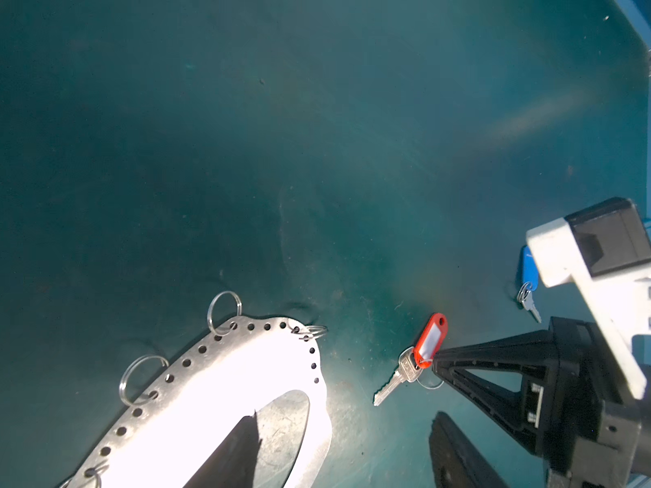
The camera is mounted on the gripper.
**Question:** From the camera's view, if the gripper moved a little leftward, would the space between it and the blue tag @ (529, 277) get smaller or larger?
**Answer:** Larger.

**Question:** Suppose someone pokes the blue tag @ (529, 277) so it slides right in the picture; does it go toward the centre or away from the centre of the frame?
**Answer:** Away from the centre.

